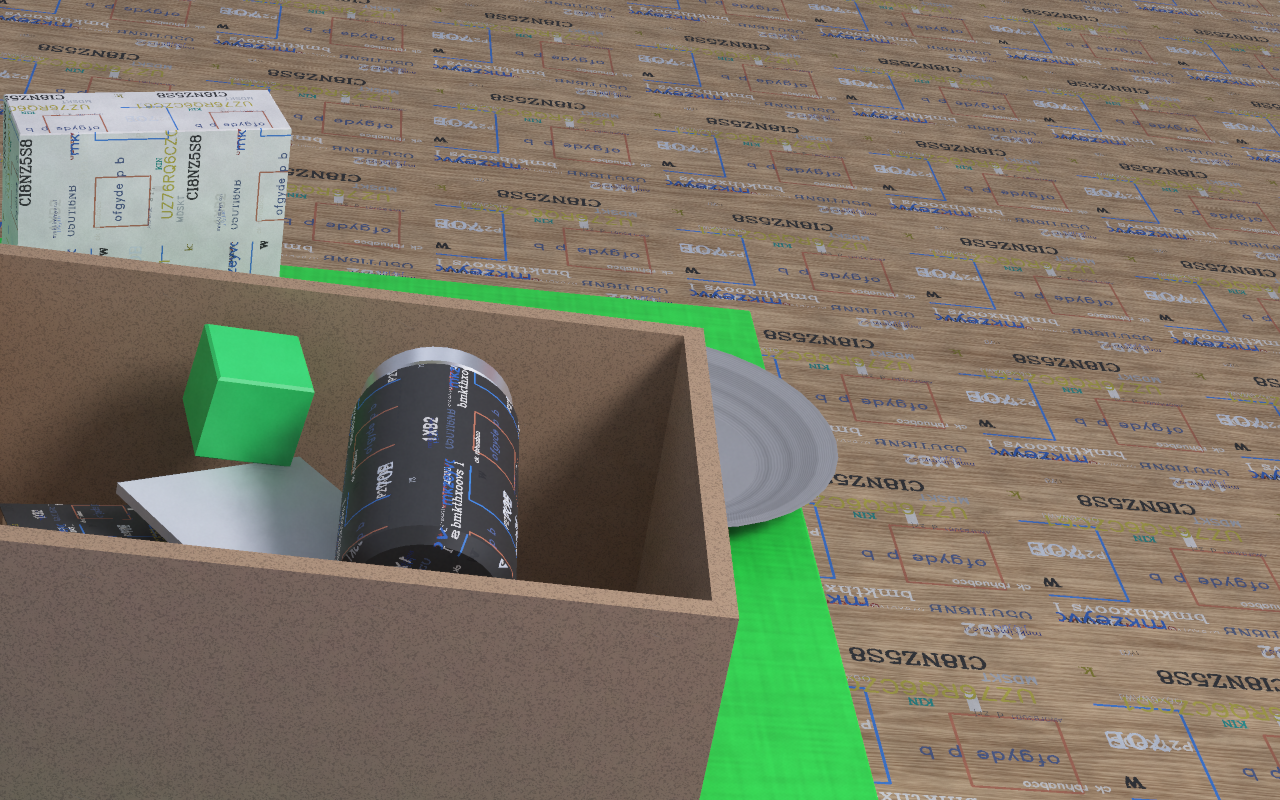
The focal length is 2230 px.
how about the jar @ x=432, y=468, is it farther than 170 cm from the camera -> no
Give the depth of the point at x=133, y=446 relative to the camera. (in centimeters) -> roughly 120.2 cm
What depth would a depth sensor at the camera report for the cube @ x=247, y=395? (in centimeters) -> roughly 110.4 cm
Check whether the point at x=1183, y=199 lies at a greater depth than the point at x=468, y=759. -> yes
What's the depth to the point at x=752, y=77? (in centimeters) -> roughly 391.3 cm
camera to the point at x=301, y=750 distance pls
(in centimeters) -> roughly 99.6 cm
